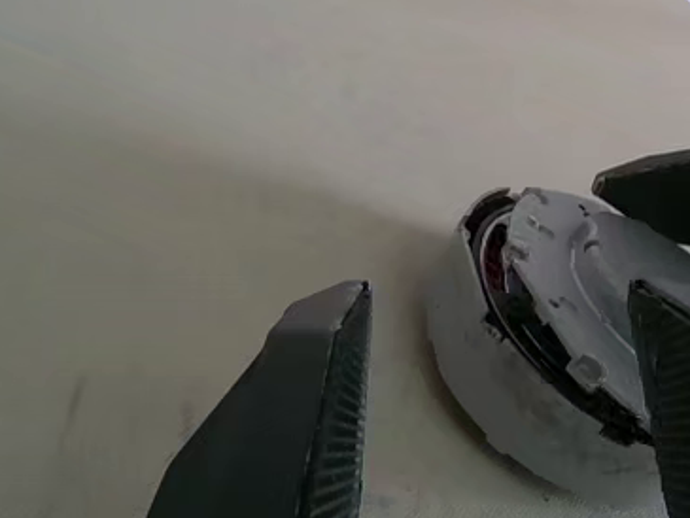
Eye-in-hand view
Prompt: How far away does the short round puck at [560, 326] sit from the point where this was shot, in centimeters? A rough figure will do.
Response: 17 centimeters.

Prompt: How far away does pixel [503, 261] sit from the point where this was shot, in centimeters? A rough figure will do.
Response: 19 centimeters.

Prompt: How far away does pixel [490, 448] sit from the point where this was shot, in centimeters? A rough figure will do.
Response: 18 centimeters.

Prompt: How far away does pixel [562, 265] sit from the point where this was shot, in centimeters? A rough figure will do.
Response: 19 centimeters.

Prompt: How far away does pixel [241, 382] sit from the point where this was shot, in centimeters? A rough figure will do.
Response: 8 centimeters.

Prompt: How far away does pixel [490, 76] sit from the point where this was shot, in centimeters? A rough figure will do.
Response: 35 centimeters.

